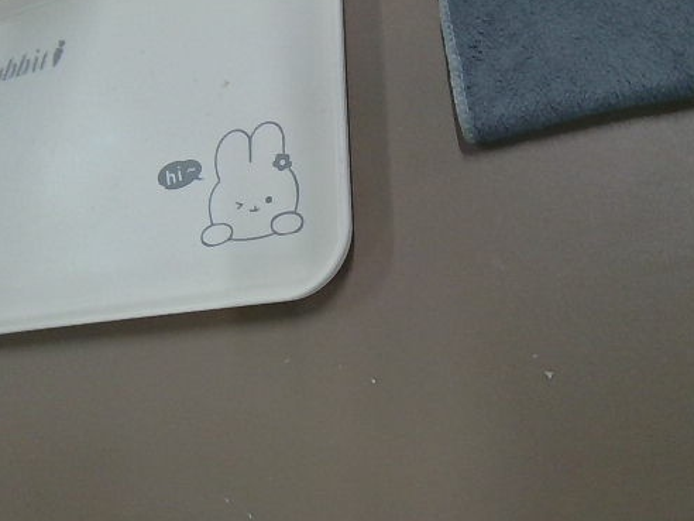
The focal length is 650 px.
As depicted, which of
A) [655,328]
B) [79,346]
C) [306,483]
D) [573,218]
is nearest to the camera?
[655,328]

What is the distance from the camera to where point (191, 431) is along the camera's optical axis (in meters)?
0.333

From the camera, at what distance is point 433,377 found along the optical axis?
0.290 m

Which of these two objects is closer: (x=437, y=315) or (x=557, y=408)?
(x=557, y=408)

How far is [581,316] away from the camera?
270mm

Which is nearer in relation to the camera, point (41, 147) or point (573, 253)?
point (573, 253)

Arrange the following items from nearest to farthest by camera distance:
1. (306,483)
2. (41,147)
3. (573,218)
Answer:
(573,218), (306,483), (41,147)

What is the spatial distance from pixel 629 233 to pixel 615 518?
116 millimetres

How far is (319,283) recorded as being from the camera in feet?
1.019

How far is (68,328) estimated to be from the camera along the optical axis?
37.8 centimetres

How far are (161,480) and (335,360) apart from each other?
0.112 m

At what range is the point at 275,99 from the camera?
351 millimetres

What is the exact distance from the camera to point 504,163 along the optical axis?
0.297m

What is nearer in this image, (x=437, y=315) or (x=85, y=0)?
(x=437, y=315)

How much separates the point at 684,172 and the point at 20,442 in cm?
37.0

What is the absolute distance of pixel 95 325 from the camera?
1.216 feet

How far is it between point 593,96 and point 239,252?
0.186 m

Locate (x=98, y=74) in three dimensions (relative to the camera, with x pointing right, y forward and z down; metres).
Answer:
(-0.149, 0.406, -0.112)

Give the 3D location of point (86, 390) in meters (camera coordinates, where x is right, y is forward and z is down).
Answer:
(-0.142, 0.364, 0.071)

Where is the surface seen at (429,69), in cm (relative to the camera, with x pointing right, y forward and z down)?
(4.1, 32.1, -9.3)

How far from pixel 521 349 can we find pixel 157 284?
196 mm

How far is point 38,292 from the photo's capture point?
0.390m

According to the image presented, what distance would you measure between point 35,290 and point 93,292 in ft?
0.142
